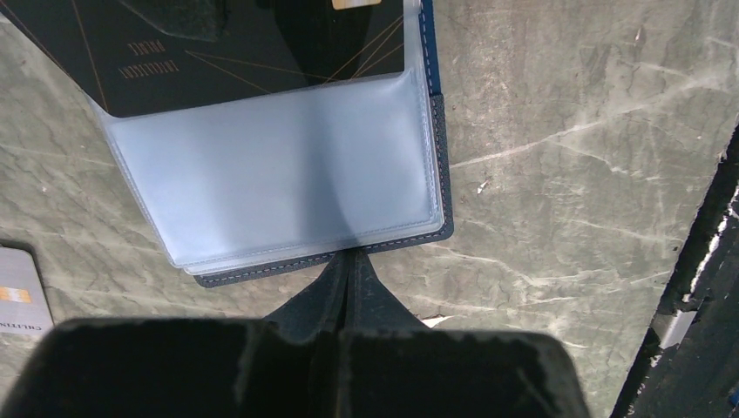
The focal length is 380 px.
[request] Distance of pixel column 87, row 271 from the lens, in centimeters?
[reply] 15.0 cm, roughly.
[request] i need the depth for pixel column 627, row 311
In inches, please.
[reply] About 7.2 in from the camera.
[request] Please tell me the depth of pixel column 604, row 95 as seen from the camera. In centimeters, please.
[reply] I'd estimate 12.2 cm.
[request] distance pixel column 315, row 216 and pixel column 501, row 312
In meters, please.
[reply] About 0.107 m, straight-line.
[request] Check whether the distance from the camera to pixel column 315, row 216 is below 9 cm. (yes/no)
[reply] no
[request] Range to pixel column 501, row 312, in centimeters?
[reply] Depth: 17.8 cm.
